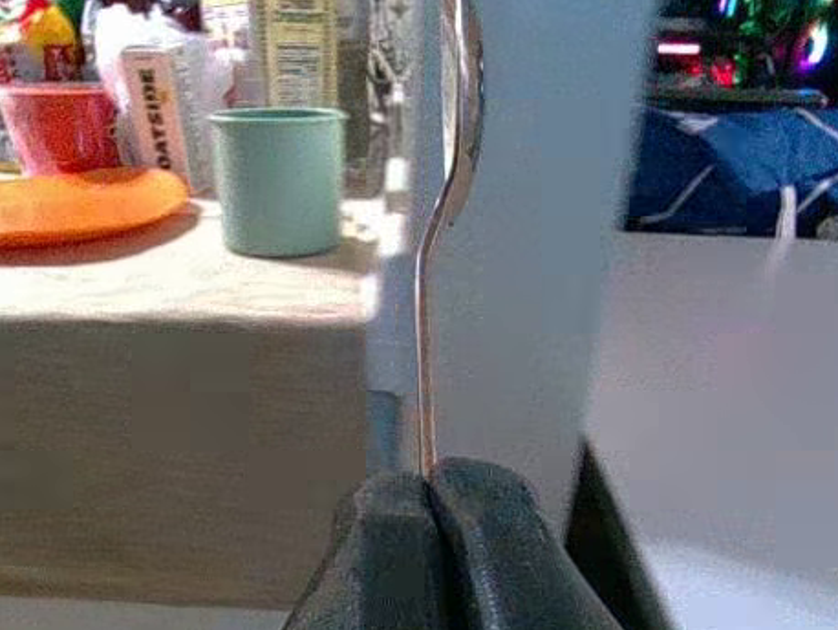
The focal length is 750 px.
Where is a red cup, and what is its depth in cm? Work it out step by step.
Position in the image: (61, 127)
Edges: (10, 130), (114, 124)
Span in the image = sqrt((114 - 10)^2 + (130 - 124)^2) = 104 px
Real span ≈ 8.8 cm
Distance from the camera = focal length * real span / span in the image = 750 * 8.8 / 104 = 63.5 cm
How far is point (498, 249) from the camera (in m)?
0.308
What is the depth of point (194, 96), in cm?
58.7
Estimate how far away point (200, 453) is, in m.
0.367
